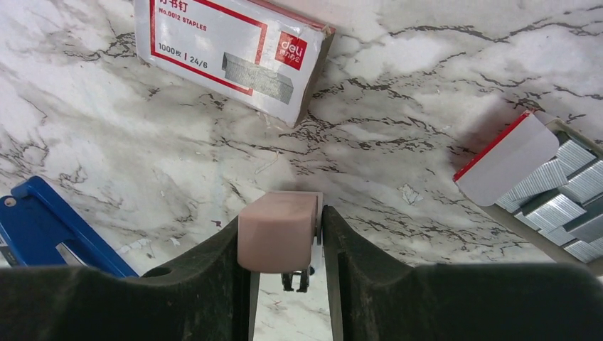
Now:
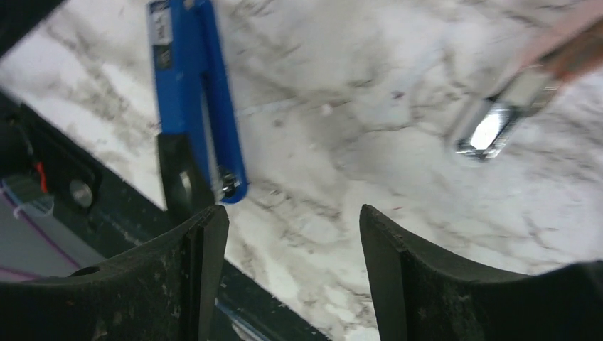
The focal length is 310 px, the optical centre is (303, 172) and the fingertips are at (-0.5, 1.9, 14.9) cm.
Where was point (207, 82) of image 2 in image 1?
[73, 243]
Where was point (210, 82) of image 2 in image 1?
[75, 242]
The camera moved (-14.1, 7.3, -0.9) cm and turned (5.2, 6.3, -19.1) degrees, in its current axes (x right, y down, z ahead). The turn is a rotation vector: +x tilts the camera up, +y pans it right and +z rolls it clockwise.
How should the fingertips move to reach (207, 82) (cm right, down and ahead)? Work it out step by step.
Match in image 1: (73, 243)
Lens distortion: small
With the camera's turn undone = (73, 243) rotated by (-5.2, -6.3, 19.1) degrees = (-6, 186)
Shift in x = -6 - 207 = -213 px
Pixels from centre = -6 - 303 = -309 px
Depth = (focal length * move right - pixels from centre * move ahead) / shift = (310 * (-14.1) - (-309) * (-0.9)) / (-213) = (-4371 - 278.1) / (-213) = -4649.1 / (-213) = 21.8 cm
Right of the camera = (x - centre x) * depth / focal length = (207 - 303) * 21.8 / 310 = -6.8 cm
Down from the camera = (y - centre y) * depth / focal length = (82 - 172) * 21.8 / 310 = -6.3 cm
From the fingertips = (right, down, depth) - fingertips = (-6.8, -6.3, 21.8) - (-0.5, 1.9, 14.9) = (-6.3, -8.2, 6.9) cm
Between the fingers? no
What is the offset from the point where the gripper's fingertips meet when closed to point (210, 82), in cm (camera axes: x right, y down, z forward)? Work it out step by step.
Match in image 1: (75, 242)
Lens distortion: small
With the camera's turn undone = (75, 242) rotated by (-5.2, -6.3, 19.1) degrees = (-3, 186)
Shift in x = -3 - 210 = -213 px
Pixels from centre = -3 - 303 = -306 px
Depth = (focal length * move right - pixels from centre * move ahead) / shift = (310 * (-14.1) - (-306) * (-0.9)) / (-213) = (-4371 - 275.4) / (-213) = -4646.4 / (-213) = 21.8 cm
Right of the camera = (x - centre x) * depth / focal length = (210 - 303) * 21.8 / 310 = -6.5 cm
Down from the camera = (y - centre y) * depth / focal length = (82 - 172) * 21.8 / 310 = -6.3 cm
From the fingertips = (right, down, depth) - fingertips = (-6.5, -6.3, 21.8) - (-0.5, 1.9, 14.9) = (-6.0, -8.2, 6.9) cm
Between the fingers? no
